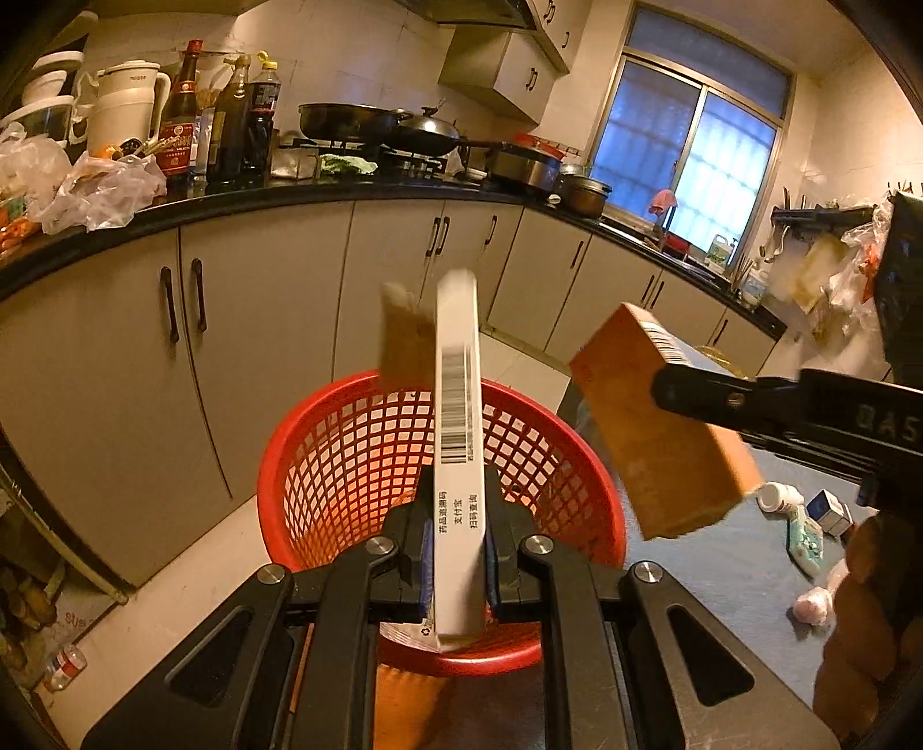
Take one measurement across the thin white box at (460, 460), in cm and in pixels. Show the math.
Physical size ≈ 1.3 cm
Edge pixels: (434, 460), (483, 460)
Apparent size = 483 - 434 = 49 px
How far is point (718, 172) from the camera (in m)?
1.48
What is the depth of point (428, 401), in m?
0.27
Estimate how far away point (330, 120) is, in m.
0.69
